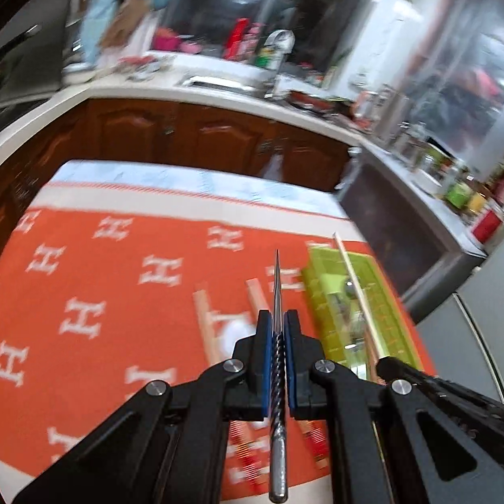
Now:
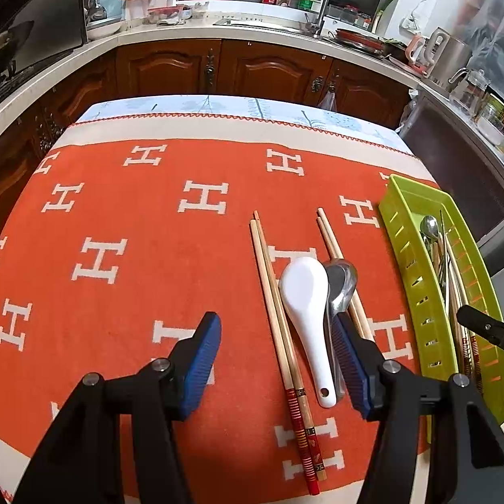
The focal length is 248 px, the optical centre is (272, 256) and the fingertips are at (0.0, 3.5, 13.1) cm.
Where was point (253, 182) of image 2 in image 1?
[201, 257]
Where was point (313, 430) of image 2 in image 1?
[248, 445]
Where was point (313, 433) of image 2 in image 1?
[248, 447]
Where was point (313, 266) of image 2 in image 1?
[244, 327]
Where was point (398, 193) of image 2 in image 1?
[317, 264]
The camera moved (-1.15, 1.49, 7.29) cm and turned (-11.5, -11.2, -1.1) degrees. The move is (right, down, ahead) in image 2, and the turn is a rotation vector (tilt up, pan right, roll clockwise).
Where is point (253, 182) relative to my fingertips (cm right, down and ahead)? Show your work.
In image 1: (201, 257)
Lens distortion: too large to triangulate
Depth by eye ≈ 26.3 cm
Right of the camera ≈ -2.1 cm
Down from the camera ≈ -8.1 cm
From the fingertips = (right, down, depth) - fingertips = (-2.1, -8.1, 26.3) - (0.0, 3.5, 13.1) = (-2.1, -11.6, 13.2) cm
If I closed now, would that point be between the fingertips? no
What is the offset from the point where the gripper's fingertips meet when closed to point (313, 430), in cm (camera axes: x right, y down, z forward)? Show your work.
In image 1: (248, 445)
Lens distortion: too large to triangulate
Depth by eye ≈ 13.9 cm
Right of the camera ≈ 2.8 cm
Down from the camera ≈ 12.1 cm
From the fingertips = (right, down, depth) - fingertips = (2.8, 12.1, 13.9) - (0.0, 3.5, 13.1) = (2.8, 8.6, 0.8) cm
If I closed now, would that point be between the fingertips? no
